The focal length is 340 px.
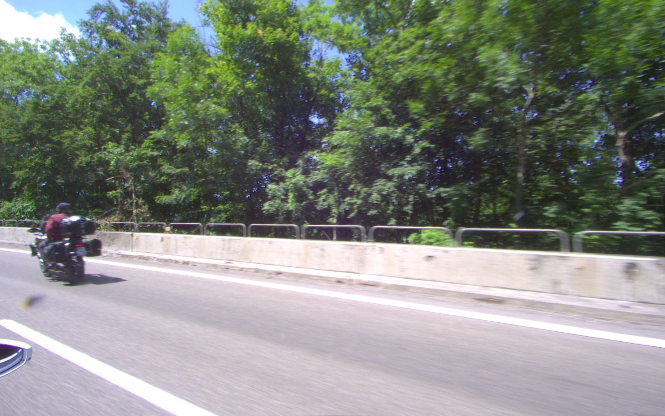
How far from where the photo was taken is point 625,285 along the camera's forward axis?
551cm

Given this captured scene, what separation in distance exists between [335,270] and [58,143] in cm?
2470

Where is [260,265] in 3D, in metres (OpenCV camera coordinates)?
(-2.03, 1.37, 9.47)

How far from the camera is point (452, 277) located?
6.95 meters

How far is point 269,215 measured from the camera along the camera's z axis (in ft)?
62.5

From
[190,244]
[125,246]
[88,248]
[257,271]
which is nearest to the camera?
[88,248]

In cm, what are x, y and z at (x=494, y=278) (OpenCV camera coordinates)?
(311, 118, 656)

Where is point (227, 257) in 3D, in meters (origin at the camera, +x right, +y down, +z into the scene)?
(-3.27, 1.29, 10.57)

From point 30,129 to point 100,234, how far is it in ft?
74.0

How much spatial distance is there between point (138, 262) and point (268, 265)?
4.76 metres

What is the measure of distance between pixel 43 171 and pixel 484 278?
1208 inches

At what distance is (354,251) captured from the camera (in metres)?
8.20

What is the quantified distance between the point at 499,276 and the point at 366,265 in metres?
2.82

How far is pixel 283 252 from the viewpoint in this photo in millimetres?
9353

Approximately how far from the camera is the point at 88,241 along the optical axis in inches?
292

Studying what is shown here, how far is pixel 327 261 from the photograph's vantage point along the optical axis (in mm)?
8591

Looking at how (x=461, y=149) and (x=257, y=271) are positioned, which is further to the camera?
(x=461, y=149)

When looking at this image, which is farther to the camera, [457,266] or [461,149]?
[461,149]

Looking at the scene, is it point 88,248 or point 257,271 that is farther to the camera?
point 257,271

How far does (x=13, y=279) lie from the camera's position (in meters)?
8.15

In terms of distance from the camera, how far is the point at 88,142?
20832 millimetres

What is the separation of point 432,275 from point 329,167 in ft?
25.5

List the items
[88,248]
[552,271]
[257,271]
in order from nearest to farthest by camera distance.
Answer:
[552,271] < [88,248] < [257,271]
